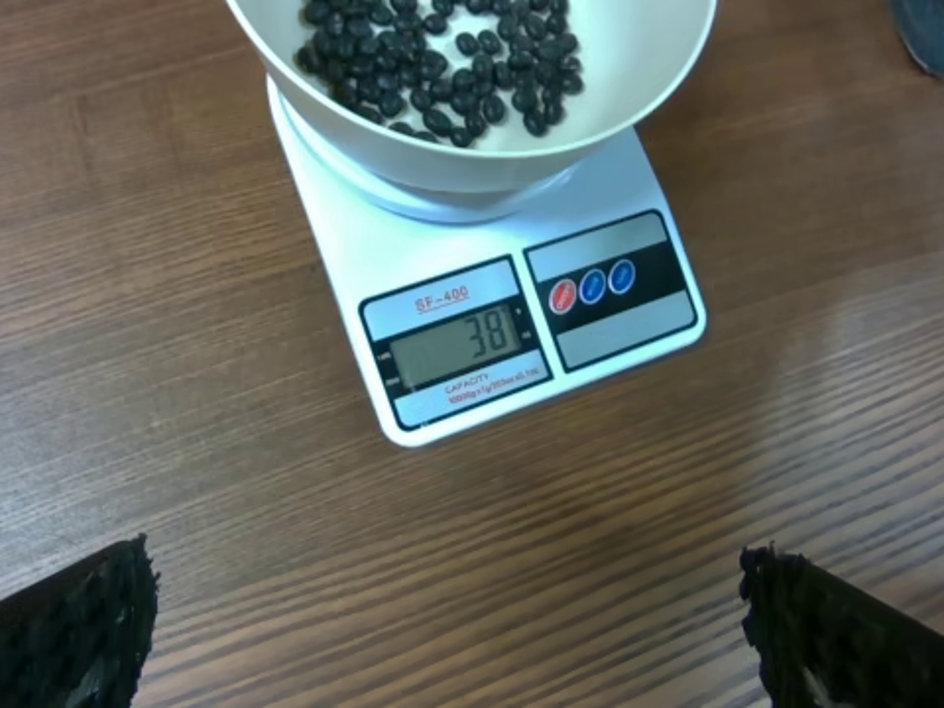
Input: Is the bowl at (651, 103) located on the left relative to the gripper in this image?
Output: no
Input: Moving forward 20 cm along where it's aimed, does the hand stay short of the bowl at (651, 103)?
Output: no
